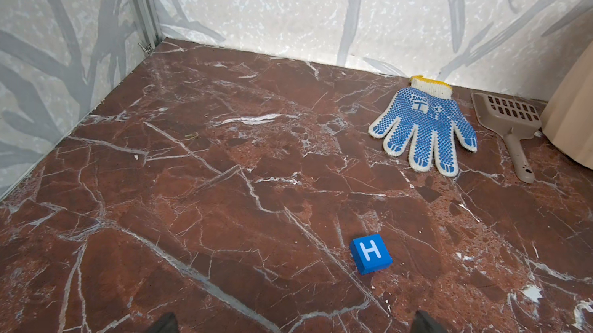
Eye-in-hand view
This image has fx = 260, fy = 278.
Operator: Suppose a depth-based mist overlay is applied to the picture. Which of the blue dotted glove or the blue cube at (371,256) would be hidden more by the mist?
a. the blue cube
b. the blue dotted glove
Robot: b
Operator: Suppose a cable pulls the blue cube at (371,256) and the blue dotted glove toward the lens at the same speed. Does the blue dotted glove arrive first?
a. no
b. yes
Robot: a
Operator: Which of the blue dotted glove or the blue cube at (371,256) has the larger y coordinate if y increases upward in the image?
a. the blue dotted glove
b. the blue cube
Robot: a
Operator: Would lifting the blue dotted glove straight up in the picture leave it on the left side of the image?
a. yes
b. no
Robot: b
